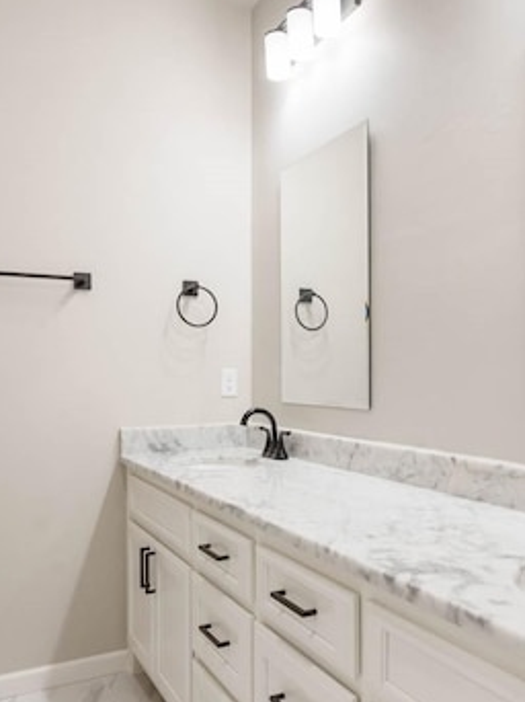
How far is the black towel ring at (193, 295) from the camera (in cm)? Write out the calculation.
Endpoints: (196, 280), (196, 328)
Real size ≈ 19.2 cm
Size in pixels = 328 − 280 = 48 px
Focal length ≈ 620 px
Distance = focal length × real size ÷ size in pixels = 620 × 19.2 ÷ 48 = 248.0 cm
